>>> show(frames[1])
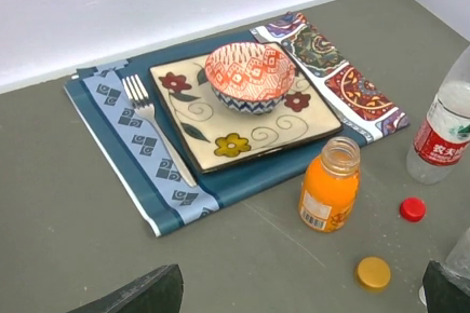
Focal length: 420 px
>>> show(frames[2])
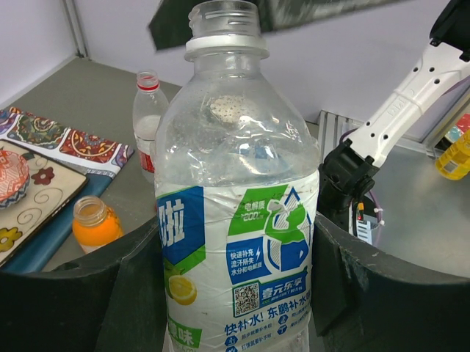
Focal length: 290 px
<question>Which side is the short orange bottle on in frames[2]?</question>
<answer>left</answer>
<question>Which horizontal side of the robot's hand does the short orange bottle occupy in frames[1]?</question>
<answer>right</answer>
